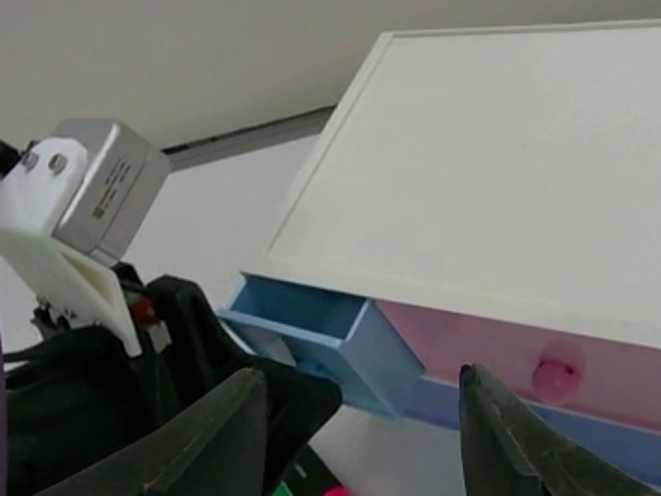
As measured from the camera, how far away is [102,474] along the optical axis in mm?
92

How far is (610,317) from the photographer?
0.828ft

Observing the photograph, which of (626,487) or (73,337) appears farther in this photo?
(73,337)

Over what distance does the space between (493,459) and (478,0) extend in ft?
1.839

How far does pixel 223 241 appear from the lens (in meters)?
0.643

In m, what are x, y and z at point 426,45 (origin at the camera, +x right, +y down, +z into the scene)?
(0.053, -0.110, 0.401)

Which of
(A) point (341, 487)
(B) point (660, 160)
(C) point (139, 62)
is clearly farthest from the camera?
(C) point (139, 62)

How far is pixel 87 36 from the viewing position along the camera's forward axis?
2.237 feet

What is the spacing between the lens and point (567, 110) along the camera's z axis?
0.325 meters

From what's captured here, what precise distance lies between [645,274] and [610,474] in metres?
0.190

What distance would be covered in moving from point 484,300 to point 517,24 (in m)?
0.406

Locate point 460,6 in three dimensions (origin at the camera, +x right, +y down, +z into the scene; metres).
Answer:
(0.108, -0.200, 0.610)

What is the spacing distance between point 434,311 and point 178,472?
0.211m

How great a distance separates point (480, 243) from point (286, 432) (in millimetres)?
115

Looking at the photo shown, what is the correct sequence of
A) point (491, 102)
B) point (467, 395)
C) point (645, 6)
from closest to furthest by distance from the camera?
point (467, 395) < point (491, 102) < point (645, 6)

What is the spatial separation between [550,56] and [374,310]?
0.502ft

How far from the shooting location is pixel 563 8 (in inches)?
23.48

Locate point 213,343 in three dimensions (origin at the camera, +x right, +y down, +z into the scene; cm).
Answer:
(-4.2, 3.5, 27.1)

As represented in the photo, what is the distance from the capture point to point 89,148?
9.18 inches

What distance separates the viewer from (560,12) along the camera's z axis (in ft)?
1.968

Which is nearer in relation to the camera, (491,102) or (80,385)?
(80,385)

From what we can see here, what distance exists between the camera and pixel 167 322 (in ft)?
0.855
